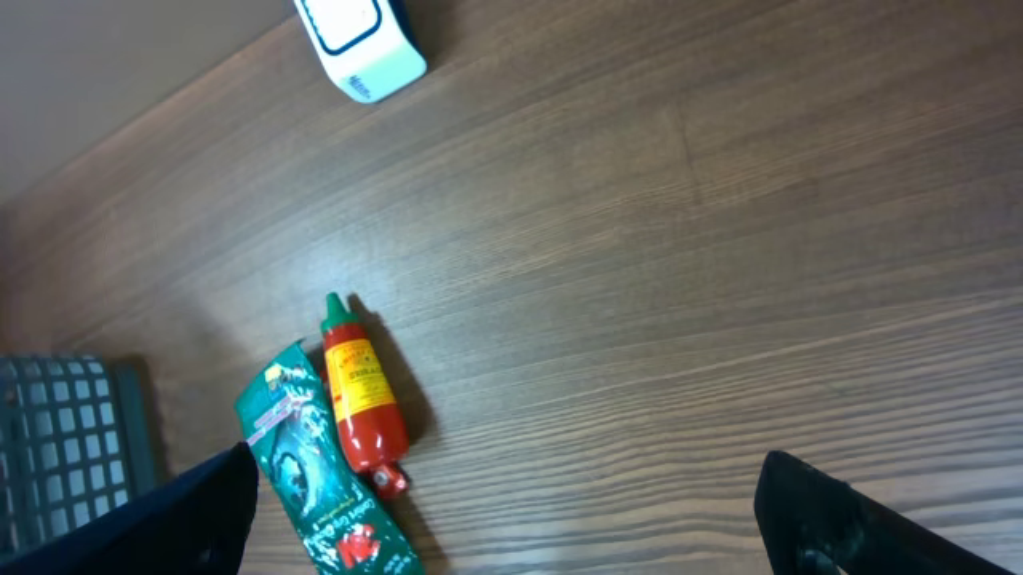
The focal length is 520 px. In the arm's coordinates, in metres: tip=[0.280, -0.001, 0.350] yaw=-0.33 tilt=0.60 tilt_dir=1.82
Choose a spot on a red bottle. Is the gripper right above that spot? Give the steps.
Red bottle: pixel (368, 416)
Where the gripper would land: (661, 353)
Error right in the picture ≈ -0.258 m
Error up in the picture ≈ -0.063 m
Picture right, in the arm's axes = (cos(yaw), sin(yaw)) = (cos(-0.33), sin(-0.33)) = (0.946, -0.324)
Picture up, in the arm's axes = (-sin(yaw), cos(yaw)) = (0.324, 0.946)
Move = error right × picture right + error up × picture up = -0.258 × (0.946, -0.324) + (-0.063) × (0.324, 0.946) = (-0.264, 0.024) m
Goal = tip + move = (0.280, -0.001) + (-0.264, 0.024) = (0.016, 0.023) m
Length of the move = √((-0.264)² + 0.024²) = 0.265 m
Lined up (within 0.02 m)? 0.265 ≥ 0.02, so no
